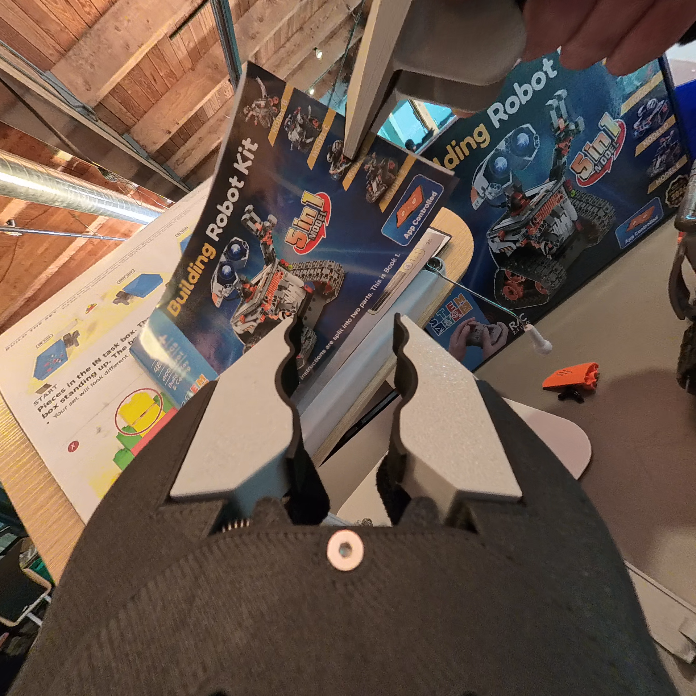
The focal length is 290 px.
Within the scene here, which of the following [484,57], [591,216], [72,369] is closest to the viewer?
[484,57]

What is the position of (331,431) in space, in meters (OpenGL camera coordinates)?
(-0.009, -0.047, -0.162)

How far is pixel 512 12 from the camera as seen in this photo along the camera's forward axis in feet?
0.360

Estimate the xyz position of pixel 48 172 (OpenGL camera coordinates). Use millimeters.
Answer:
(-2044, 1194, -1990)

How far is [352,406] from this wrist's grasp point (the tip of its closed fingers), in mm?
53

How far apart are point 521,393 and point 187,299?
0.983 feet

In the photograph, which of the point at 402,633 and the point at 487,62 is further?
the point at 487,62

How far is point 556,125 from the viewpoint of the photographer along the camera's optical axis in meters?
0.272

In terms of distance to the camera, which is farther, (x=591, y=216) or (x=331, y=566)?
(x=591, y=216)

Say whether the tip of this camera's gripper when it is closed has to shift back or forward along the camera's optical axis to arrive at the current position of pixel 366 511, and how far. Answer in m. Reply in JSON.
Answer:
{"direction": "forward", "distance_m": 0.154}

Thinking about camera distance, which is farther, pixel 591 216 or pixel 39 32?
pixel 39 32

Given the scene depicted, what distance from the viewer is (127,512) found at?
58 millimetres

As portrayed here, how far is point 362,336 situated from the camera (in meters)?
0.174

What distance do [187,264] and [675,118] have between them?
0.460 m

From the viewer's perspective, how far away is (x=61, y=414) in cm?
18.7

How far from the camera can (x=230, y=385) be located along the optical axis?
0.295 feet

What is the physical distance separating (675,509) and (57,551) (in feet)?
1.128

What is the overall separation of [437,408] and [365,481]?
0.288m

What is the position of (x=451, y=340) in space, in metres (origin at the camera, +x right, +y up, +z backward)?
(0.118, 0.008, -0.333)

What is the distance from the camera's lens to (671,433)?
19.3 cm

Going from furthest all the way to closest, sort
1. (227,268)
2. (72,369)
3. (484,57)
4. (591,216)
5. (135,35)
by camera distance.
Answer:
1. (135,35)
2. (591,216)
3. (72,369)
4. (227,268)
5. (484,57)

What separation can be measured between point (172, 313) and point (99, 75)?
3577 mm

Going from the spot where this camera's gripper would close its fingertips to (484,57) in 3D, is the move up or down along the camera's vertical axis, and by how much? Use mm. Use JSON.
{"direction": "up", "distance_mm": 100}

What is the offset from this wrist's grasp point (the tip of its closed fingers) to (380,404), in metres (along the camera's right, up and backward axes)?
(0.048, -0.099, -0.279)

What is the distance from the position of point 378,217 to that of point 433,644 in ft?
0.497

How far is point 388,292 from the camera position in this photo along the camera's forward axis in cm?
18.2

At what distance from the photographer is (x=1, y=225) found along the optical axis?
8.129 feet
